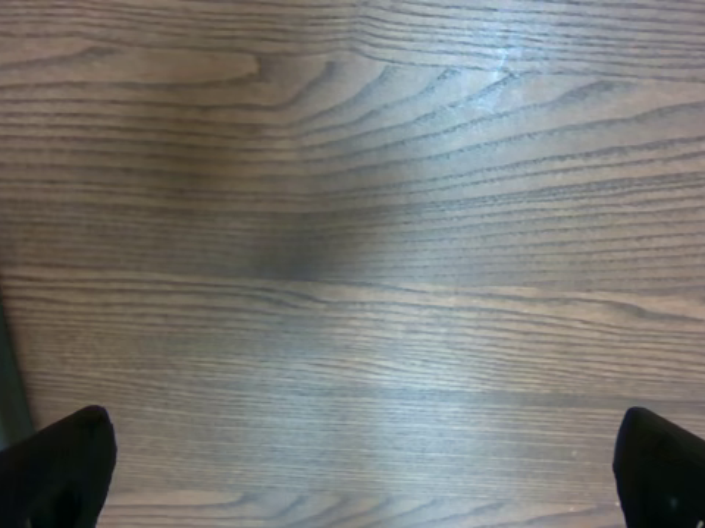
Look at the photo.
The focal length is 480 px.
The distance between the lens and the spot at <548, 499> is 33.9 cm.
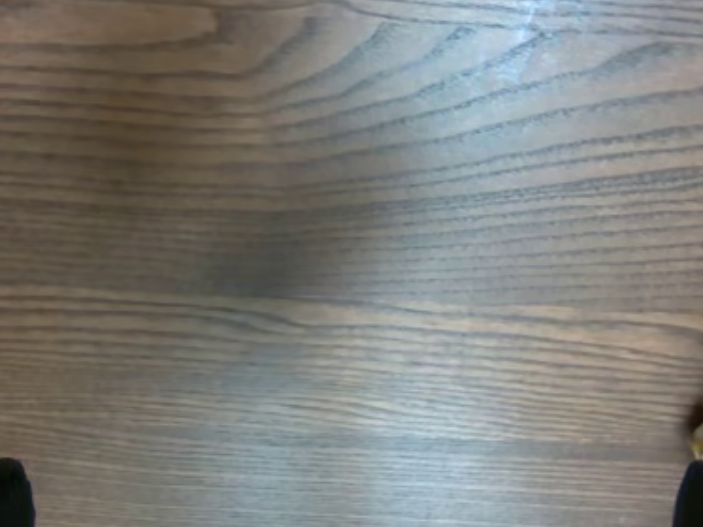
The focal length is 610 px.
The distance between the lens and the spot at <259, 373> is 29.7 cm.
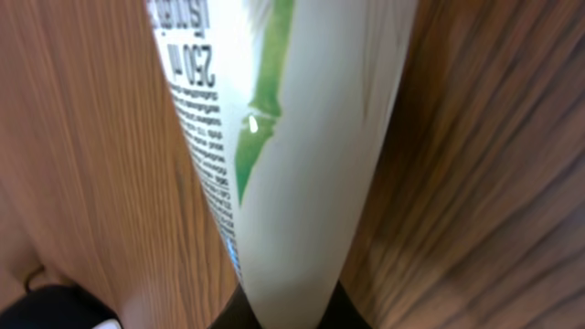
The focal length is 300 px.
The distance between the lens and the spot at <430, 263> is 10.5 cm.
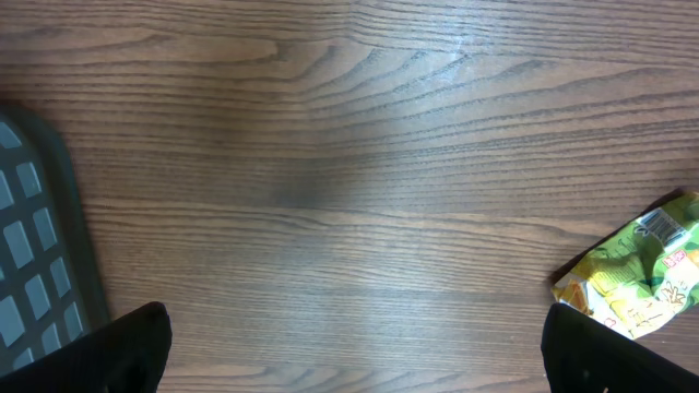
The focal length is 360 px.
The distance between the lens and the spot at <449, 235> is 29.4 cm.
